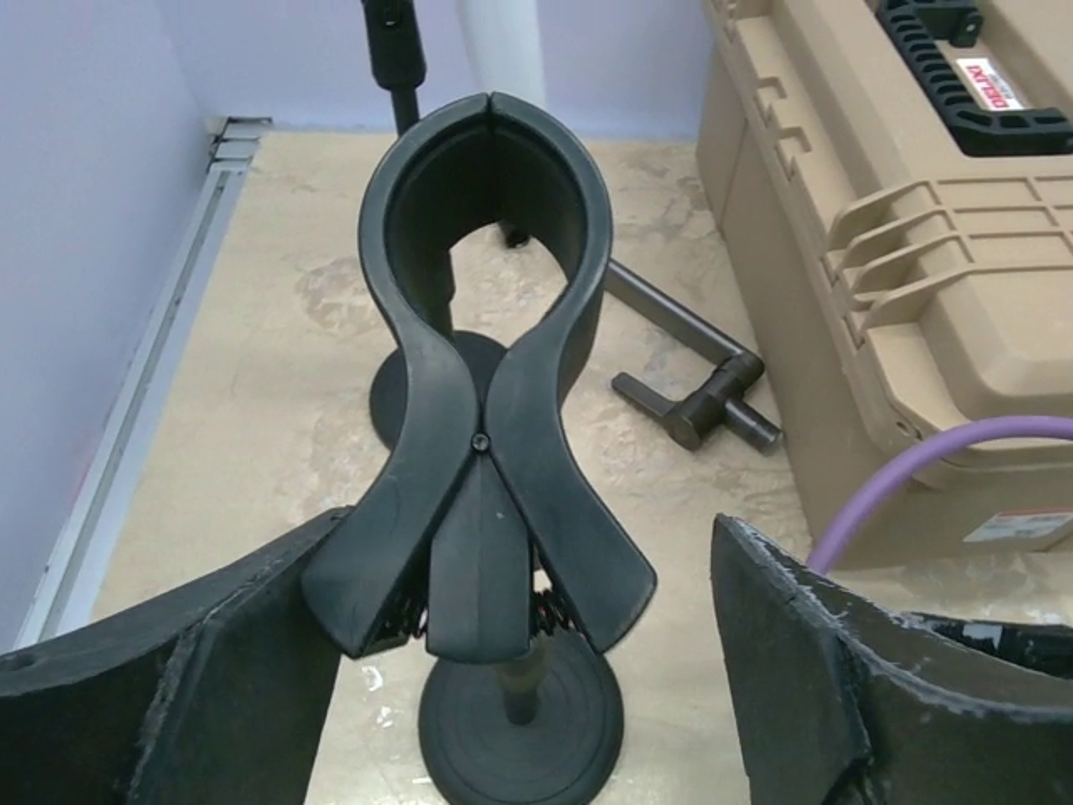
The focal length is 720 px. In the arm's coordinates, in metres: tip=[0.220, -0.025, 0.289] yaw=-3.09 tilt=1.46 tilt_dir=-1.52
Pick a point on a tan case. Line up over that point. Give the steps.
Tan case: at (974, 285)
Where the gripper would land: (535, 526)
Gap right in the image ≈ 0.170 m
Gap up in the image ≈ 0.140 m
Image right, in the arm's axes = (cos(yaw), sin(yaw)) = (cos(-3.09), sin(-3.09)) = (-0.999, -0.052)
Image up, in the arm's axes = (-sin(yaw), cos(yaw)) = (0.052, -0.999)
Move = gap right × image right + gap up × image up = 0.170 × (-0.999, -0.052) + 0.140 × (0.052, -0.999) = (-0.163, -0.149) m
Target = tip + move = (0.220, -0.025) + (-0.163, -0.149) = (0.057, -0.174) m
Length of the move = √((-0.163)² + (-0.149)²) = 0.221 m
Already lined up (within 0.02 m)? 0.221 ≥ 0.02, so no
